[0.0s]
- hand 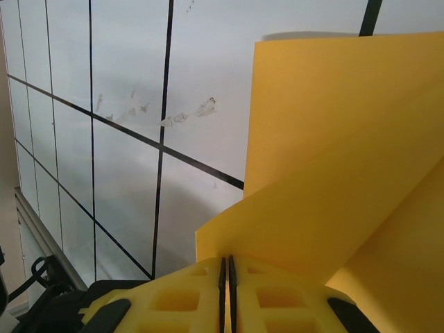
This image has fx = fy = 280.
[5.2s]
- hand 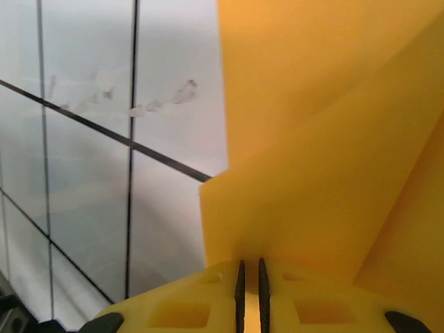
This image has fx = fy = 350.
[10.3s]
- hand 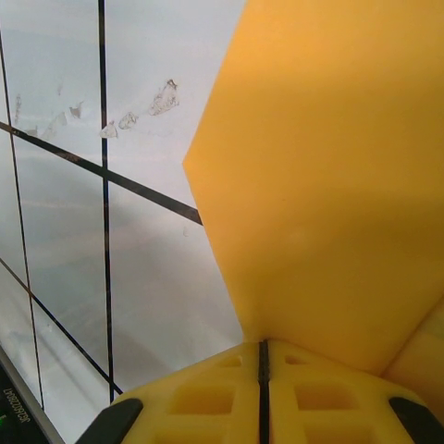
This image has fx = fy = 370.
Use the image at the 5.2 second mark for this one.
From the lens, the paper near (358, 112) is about 3.4 in away.
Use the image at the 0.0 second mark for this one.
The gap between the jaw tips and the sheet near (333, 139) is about 2.2 in.
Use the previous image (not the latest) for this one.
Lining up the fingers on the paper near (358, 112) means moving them 1.0 in to the right and 1.7 in up.
